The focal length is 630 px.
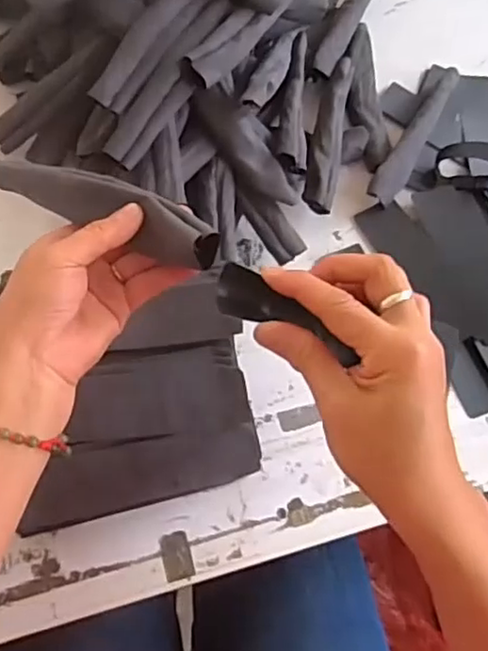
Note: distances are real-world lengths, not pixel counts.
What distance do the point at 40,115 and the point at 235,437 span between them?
0.351 meters

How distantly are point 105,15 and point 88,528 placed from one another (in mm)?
427

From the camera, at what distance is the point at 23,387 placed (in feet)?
1.132

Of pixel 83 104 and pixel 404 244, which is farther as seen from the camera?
pixel 404 244

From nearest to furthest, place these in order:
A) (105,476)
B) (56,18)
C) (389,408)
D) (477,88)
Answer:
(389,408) < (105,476) < (56,18) < (477,88)

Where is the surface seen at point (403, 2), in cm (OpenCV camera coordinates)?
(19.2, -38.6, 72.8)

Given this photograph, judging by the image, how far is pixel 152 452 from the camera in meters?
0.480

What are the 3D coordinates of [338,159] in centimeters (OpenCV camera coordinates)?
(9.3, -16.3, 61.2)

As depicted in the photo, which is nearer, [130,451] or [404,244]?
[130,451]

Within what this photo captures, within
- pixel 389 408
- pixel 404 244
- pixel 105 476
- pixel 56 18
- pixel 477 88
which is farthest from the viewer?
pixel 477 88

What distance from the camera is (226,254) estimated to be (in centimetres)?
54.5

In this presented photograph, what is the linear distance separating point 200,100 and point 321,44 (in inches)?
7.15

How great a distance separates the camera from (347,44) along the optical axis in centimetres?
66.5

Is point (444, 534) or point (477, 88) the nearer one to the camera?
point (444, 534)

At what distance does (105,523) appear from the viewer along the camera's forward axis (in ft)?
1.699

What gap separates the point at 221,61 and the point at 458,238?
28.2 cm

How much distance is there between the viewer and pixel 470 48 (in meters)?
0.726

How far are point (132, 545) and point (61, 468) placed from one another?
0.089m

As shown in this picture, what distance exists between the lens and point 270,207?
56.5 centimetres

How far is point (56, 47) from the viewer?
0.562m

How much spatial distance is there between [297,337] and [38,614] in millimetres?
307

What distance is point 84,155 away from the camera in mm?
562

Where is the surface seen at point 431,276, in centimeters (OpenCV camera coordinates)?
(17.6, -4.9, 61.8)
